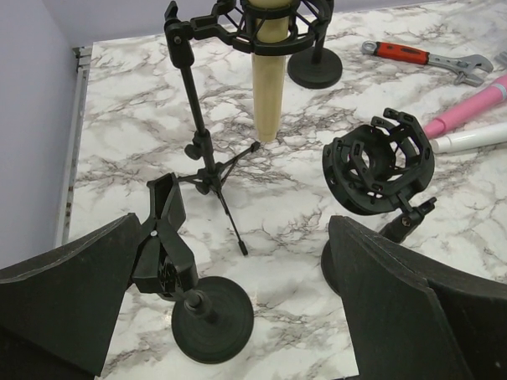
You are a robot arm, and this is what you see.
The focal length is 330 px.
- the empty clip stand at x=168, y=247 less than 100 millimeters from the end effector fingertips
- Yes
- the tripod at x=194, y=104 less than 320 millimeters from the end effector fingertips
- Yes
